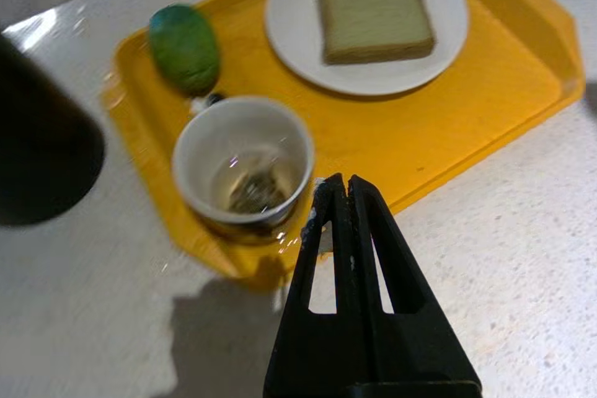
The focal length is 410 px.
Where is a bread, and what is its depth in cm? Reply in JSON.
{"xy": [375, 21], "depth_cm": 40.6}
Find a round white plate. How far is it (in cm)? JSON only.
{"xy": [375, 79], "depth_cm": 40.5}
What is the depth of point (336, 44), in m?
0.40
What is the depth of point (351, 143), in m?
0.40
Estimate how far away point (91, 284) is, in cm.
35.6
